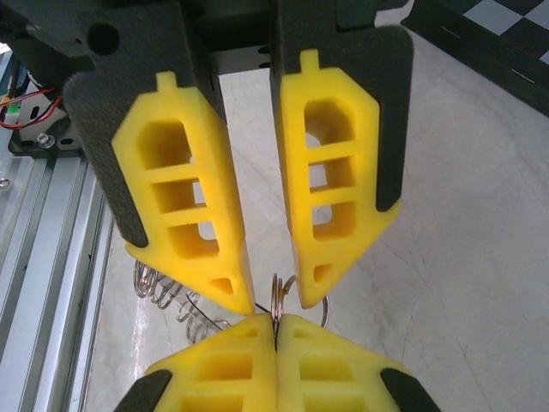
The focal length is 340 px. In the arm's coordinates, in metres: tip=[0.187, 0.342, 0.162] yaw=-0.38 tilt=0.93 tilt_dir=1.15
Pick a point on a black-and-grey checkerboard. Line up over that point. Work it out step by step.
Black-and-grey checkerboard: at (519, 21)
Where the gripper would land: (266, 361)
Error right in the picture ~ 0.238 m
Error up in the picture ~ 0.286 m
Picture right, in the arm's axes = (cos(yaw), sin(yaw)) = (cos(-0.38), sin(-0.38)) = (0.929, -0.371)
Picture up, in the arm's axes = (-sin(yaw), cos(yaw)) = (0.371, 0.929)
Move = error right * picture right + error up * picture up = 0.238 * (0.929, -0.371) + 0.286 * (0.371, 0.929) = (0.327, 0.177) m
New position = tip + move = (0.187, 0.342) + (0.327, 0.177) = (0.514, 0.519) m
Distance to move = sqrt(0.327**2 + 0.177**2) = 0.372 m
Lined up already (within 0.02 m)? 0.372 >= 0.02, so no
